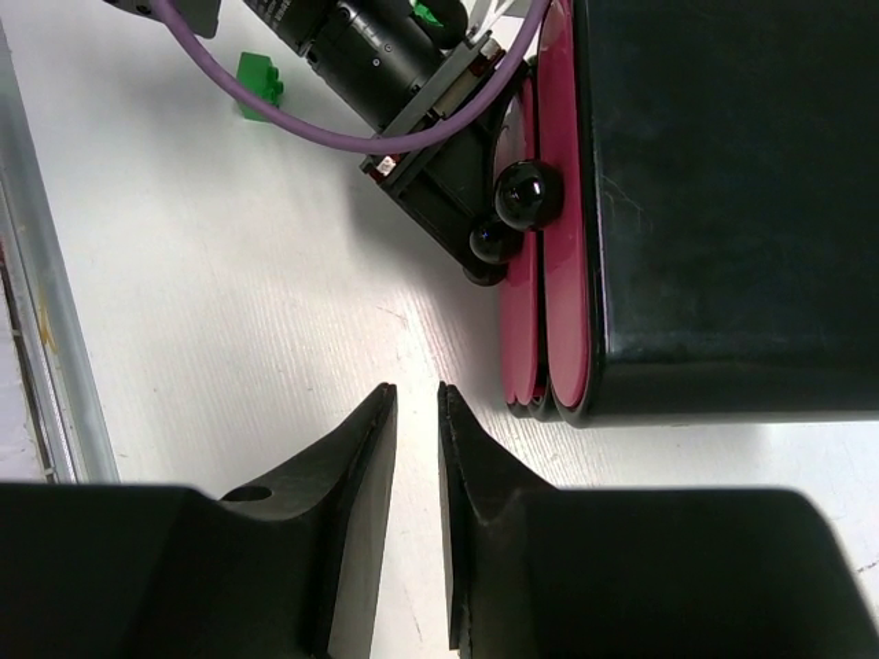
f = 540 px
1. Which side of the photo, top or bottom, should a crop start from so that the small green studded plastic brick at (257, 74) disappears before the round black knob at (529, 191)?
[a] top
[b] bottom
a
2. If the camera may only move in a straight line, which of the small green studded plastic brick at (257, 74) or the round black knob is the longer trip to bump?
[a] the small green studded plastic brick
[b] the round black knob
a
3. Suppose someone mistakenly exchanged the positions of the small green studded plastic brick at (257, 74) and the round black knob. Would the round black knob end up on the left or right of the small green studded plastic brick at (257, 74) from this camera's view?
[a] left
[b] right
a
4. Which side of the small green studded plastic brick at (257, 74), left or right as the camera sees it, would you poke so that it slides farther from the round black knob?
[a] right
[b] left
a
